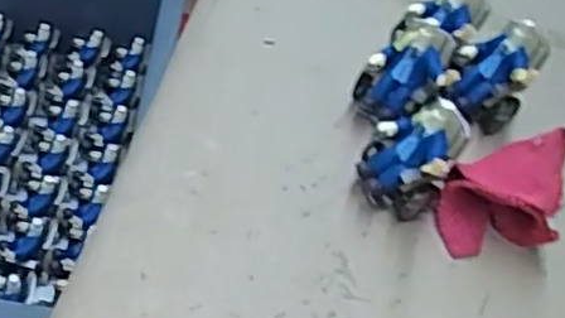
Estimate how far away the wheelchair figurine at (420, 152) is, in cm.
44.2
